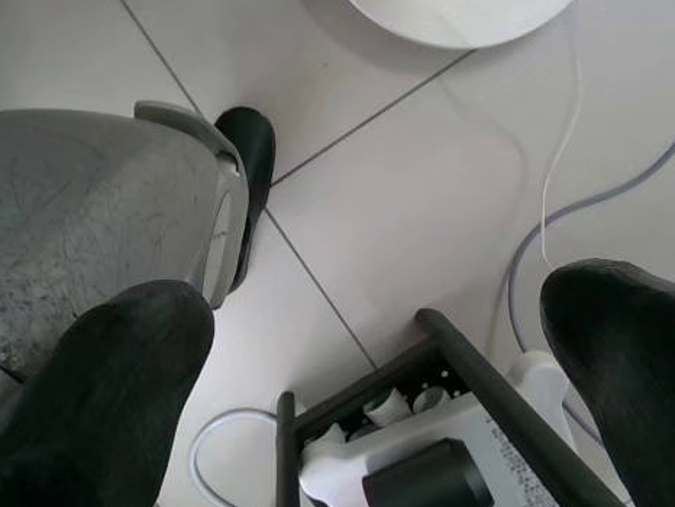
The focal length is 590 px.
Query: Where along the depth axis is the point at [601, 236], counting from the camera? A rough figure will do. Reply in plain English.
Result: The range from the camera to the point at [601, 236] is 68 cm.
Query: Where along the depth axis is the point at [84, 232], counting from the camera? A rough figure will do. Reply in plain English.
Result: The range from the camera to the point at [84, 232] is 11 cm.
Query: Where along the depth axis is the point at [439, 488], counting from the camera? A rough figure will do. Reply in plain English.
Result: The range from the camera to the point at [439, 488] is 54 cm.
Query: Where along the depth axis is the point at [493, 29], counting from the camera? A rough figure will do. Reply in plain English.
Result: The range from the camera to the point at [493, 29] is 56 cm.
Query: Where along the depth axis is the point at [361, 474], counting from the camera? A rough figure will do. Reply in plain English.
Result: The range from the camera to the point at [361, 474] is 59 cm.
Query: Where along the depth axis is the point at [674, 485], counting from the camera? A rough figure will do. Reply in plain English.
Result: The range from the camera to the point at [674, 485] is 7 cm.
Query: At what distance from the camera does the point at [416, 106] appear? A rough figure will do. Reply in plain English.
Result: The point at [416, 106] is at a depth of 64 cm.
Query: Work out how far the point at [601, 236] is from the point at [361, 474]. A rough figure will do. Reply in plain English.
Result: The vector from the point at [601, 236] to the point at [361, 474] has a length of 38 cm.
